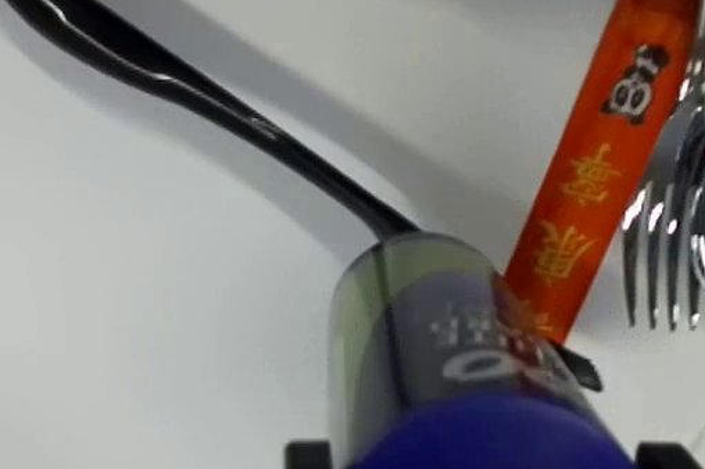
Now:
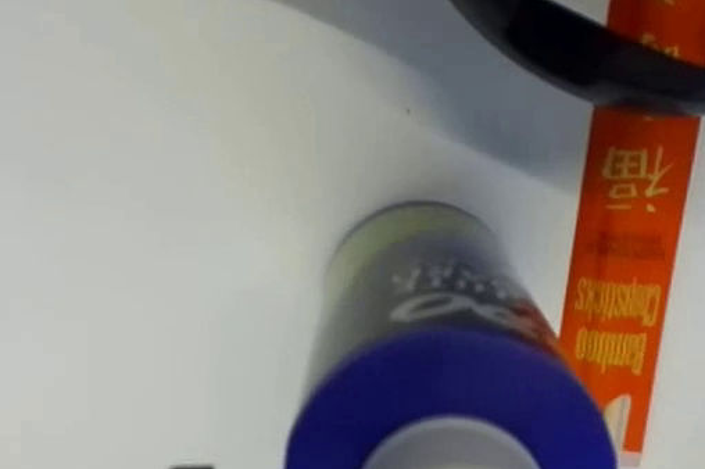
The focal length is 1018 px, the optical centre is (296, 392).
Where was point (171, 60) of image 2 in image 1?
[167, 219]
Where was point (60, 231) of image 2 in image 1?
[48, 319]
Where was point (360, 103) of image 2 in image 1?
[302, 290]
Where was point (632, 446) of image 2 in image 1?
out of view
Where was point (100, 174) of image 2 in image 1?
[91, 286]
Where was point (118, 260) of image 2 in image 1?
[88, 353]
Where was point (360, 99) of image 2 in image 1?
[303, 287]
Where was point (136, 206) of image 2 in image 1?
[113, 317]
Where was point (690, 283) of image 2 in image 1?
out of view
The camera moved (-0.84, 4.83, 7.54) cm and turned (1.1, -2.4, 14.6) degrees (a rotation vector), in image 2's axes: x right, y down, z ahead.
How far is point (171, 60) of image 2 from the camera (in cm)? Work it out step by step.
In image 1: (167, 219)
Lens distortion: small
With the camera's turn undone = (167, 219) rotated by (-1.1, 2.4, -14.6) degrees = (173, 272)
Shift in y = 272 - 60 = 212 px
Pixels from centre = 272 - 392 = -120 px
Depth = (focal length * move down - pixels from centre * move ahead) / shift = (1018 * 4.83 - (-120) * 7.54) / 212 = (4916.94 - (-904.8)) / 212 = 5821.74 / 212 = 27.5 cm
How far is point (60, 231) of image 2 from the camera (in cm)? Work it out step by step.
In image 1: (48, 319)
Lens distortion: small
With the camera's turn undone = (48, 319) rotated by (-1.1, 2.4, -14.6) degrees = (85, 398)
Shift in y = 398 - 231 = 167 px
Pixels from centre = 398 - 392 = 6 px
Depth = (focal length * move down - pixels from centre * move ahead) / shift = (1018 * 4.83 - 6 * 7.54) / 167 = (4916.94 - 45.24) / 167 = 4871.7 / 167 = 29.2 cm
